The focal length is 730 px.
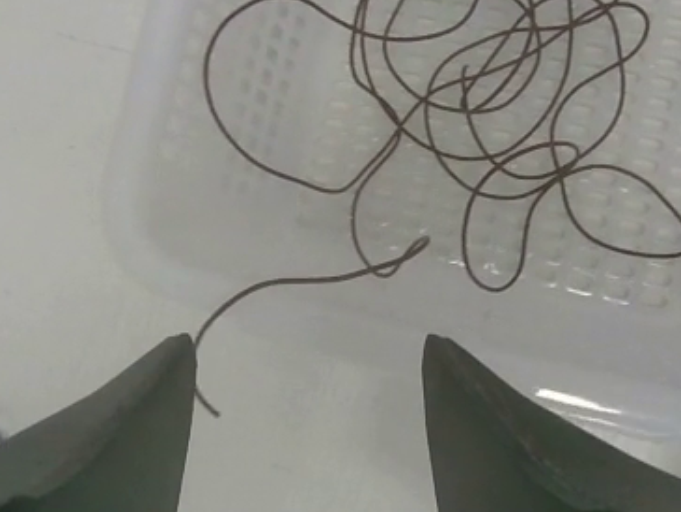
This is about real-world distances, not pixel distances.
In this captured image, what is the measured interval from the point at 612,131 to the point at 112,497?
0.298 metres

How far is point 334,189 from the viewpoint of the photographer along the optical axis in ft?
1.133

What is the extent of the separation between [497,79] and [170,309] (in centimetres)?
19.0

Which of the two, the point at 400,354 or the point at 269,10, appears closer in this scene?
the point at 400,354

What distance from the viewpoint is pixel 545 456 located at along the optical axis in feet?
0.285

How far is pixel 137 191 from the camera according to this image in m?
0.260

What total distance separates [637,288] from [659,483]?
26.0 cm

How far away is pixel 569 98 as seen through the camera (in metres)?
0.335

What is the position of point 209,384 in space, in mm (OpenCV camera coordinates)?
(-63, 62, 349)

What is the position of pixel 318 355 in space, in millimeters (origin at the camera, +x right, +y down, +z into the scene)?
(-11, 47, 343)

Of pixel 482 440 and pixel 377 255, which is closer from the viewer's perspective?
pixel 482 440

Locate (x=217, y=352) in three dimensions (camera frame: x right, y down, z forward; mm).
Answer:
(-60, 47, 351)

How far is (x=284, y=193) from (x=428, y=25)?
0.343 ft

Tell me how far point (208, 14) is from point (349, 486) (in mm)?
213

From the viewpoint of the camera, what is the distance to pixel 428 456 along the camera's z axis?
32.9cm

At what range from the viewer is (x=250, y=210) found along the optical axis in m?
0.320

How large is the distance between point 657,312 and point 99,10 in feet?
1.037

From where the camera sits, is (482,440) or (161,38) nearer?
(482,440)

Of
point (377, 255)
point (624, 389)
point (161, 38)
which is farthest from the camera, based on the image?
point (377, 255)

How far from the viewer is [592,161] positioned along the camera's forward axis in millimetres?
330

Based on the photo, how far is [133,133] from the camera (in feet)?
0.860

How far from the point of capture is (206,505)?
0.341 m

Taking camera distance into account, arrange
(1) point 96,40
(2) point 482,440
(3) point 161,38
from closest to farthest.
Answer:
1. (2) point 482,440
2. (3) point 161,38
3. (1) point 96,40
